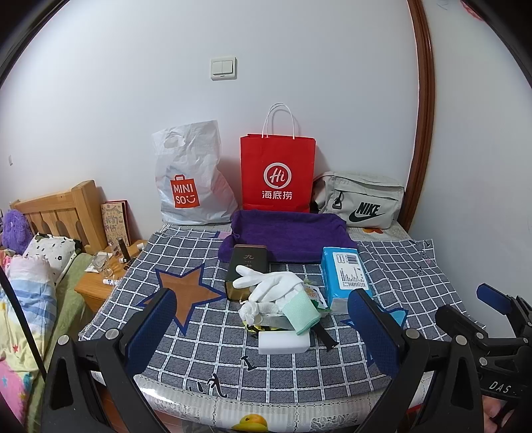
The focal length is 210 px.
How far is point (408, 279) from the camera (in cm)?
43.6
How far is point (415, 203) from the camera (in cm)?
72.3
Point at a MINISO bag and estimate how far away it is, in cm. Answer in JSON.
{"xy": [195, 193], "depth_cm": 55.9}
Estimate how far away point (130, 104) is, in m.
0.565
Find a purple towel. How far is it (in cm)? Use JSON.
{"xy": [292, 236], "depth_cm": 61.0}
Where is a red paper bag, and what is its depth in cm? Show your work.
Location: (278, 164)
Endpoints: (240, 155), (314, 158)
Size in pixels = sqrt((314 - 240)^2 + (158 - 155)^2) = 74 px
True size ≈ 22.5 cm
Distance from the camera = focal length * true size / size in pixels = 210 * 22.5 / 74 = 63.9 cm
